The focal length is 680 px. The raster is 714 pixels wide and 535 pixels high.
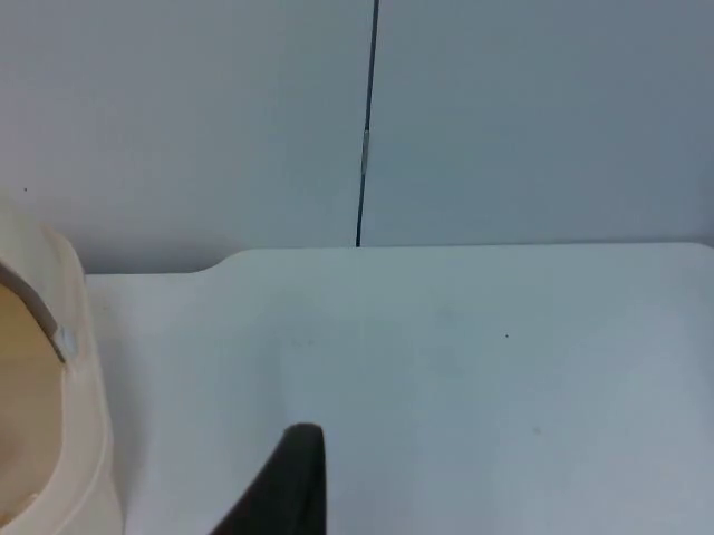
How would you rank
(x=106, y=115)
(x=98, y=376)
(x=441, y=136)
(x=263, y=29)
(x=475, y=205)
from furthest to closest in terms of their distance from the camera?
1. (x=475, y=205)
2. (x=441, y=136)
3. (x=106, y=115)
4. (x=263, y=29)
5. (x=98, y=376)

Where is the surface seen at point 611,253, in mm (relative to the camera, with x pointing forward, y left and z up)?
(692, -259, 34)

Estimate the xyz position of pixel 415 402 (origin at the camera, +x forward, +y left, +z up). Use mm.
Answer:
(567, -50, -97)

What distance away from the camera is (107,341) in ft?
1.944

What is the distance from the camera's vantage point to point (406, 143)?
1.916ft

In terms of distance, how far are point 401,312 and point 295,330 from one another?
0.100 m

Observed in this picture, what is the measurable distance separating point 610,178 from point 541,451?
10.45 inches

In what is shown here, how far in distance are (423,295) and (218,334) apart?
193 mm

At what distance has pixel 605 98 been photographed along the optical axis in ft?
1.853

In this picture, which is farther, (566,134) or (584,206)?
(584,206)

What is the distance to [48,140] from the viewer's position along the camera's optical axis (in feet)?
1.825

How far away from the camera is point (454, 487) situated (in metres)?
0.520

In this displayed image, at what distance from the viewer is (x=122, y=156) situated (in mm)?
574

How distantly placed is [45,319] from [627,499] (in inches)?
16.85

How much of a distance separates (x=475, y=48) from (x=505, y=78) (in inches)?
1.54

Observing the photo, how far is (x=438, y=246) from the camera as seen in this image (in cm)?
68.6

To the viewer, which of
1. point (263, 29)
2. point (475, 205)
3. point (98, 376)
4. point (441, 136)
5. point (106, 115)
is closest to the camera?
point (98, 376)

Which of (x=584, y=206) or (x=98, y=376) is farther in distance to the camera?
(x=584, y=206)

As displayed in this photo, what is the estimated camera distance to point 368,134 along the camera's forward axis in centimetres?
57.3

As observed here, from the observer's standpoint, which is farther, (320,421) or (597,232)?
(597,232)

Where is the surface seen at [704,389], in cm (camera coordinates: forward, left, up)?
(59.0, -30.0, -8.8)

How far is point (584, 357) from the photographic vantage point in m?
0.606

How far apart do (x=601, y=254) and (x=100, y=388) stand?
1.635 ft
